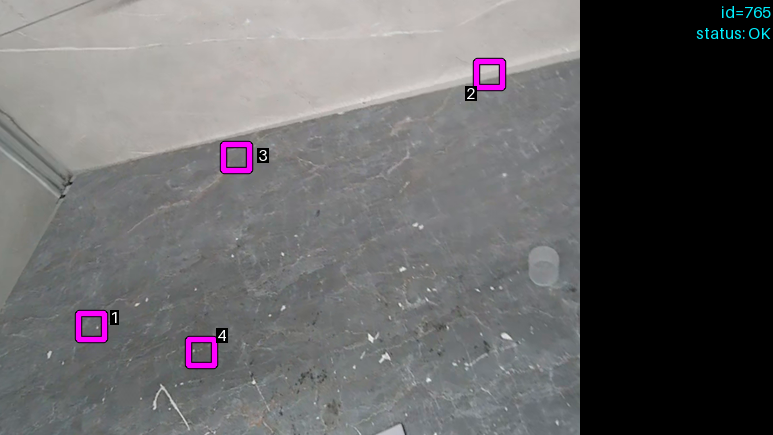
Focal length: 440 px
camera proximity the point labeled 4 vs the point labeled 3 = the point labeled 4
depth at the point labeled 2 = 22.0 inches
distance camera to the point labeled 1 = 24.4 inches
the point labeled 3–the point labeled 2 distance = 15.0 inches
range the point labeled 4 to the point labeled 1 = 7.5 inches
